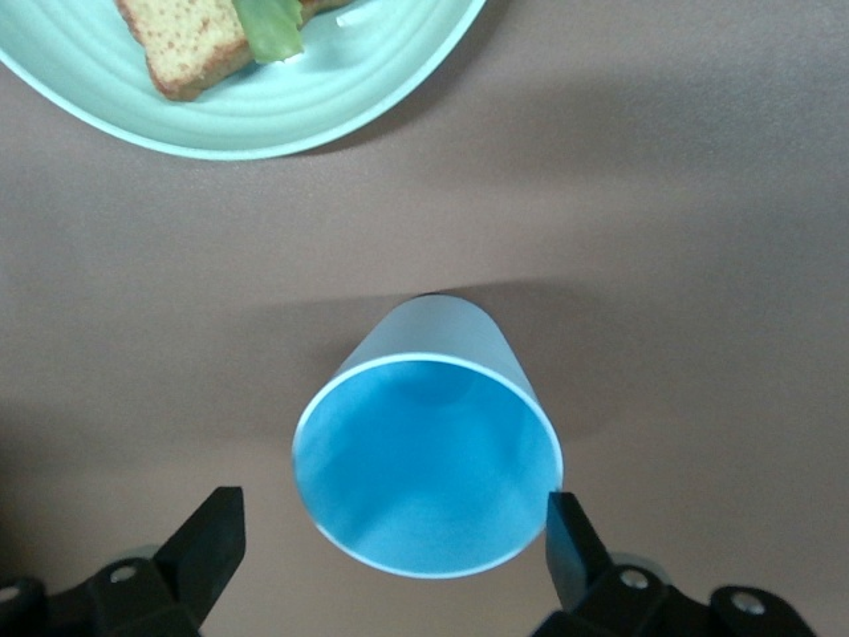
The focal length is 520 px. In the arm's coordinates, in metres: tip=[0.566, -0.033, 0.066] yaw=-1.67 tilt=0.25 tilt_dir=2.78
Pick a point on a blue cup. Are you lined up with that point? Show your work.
Blue cup: at (427, 449)
Spot straight below the gripper: (407, 456)
Gap right in the picture ≈ 0.006 m
Gap up in the picture ≈ -0.003 m
Picture right, in the arm's axes = (cos(yaw), sin(yaw)) = (cos(-1.67), sin(-1.67)) = (-0.099, -0.995)
Picture up, in the arm's axes = (-sin(yaw), cos(yaw)) = (0.995, -0.099)
Move = gap right × picture right + gap up × picture up = 0.006 × (-0.099, -0.995) + (-0.003) × (0.995, -0.099) = (-0.004, -0.006) m
New position = tip + move = (0.566, -0.033) + (-0.004, -0.006) = (0.562, -0.039) m
Length of the move = √((-0.004)² + (-0.006)²) = 0.007 m
Lined up (within 0.02 m)? 0.007 < 0.02, so yes
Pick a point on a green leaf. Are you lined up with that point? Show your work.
Green leaf: at (273, 24)
Spot straight below the gripper: (407, 456)
Gap right in the picture ≈ -0.035 m
Gap up in the picture ≈ 0.147 m
Picture right, in the arm's axes = (cos(yaw), sin(yaw)) = (cos(-1.67), sin(-1.67)) = (-0.099, -0.995)
Picture up, in the arm's axes = (-sin(yaw), cos(yaw)) = (0.995, -0.099)
Move = gap right × picture right + gap up × picture up = -0.035 × (-0.099, -0.995) + 0.147 × (0.995, -0.099) = (0.150, 0.020) m
New position = tip + move = (0.566, -0.033) + (0.150, 0.020) = (0.716, -0.013) m
Length of the move = √(0.150² + 0.020²) = 0.151 m
Lined up (within 0.02 m)? 0.151 ≥ 0.02, so no
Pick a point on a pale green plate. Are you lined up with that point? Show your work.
Pale green plate: at (254, 118)
Spot straight below the gripper: (407, 456)
Gap right in the picture ≈ -0.053 m
Gap up in the picture ≈ 0.123 m
Picture right, in the arm's axes = (cos(yaw), sin(yaw)) = (cos(-1.67), sin(-1.67)) = (-0.099, -0.995)
Picture up, in the arm's axes = (-sin(yaw), cos(yaw)) = (0.995, -0.099)
Move = gap right × picture right + gap up × picture up = -0.053 × (-0.099, -0.995) + 0.123 × (0.995, -0.099) = (0.128, 0.041) m
New position = tip + move = (0.566, -0.033) + (0.128, 0.041) = (0.694, 0.008) m
Length of the move = √(0.128² + 0.041²) = 0.134 m
Lined up (within 0.02 m)? 0.134 ≥ 0.02, so no
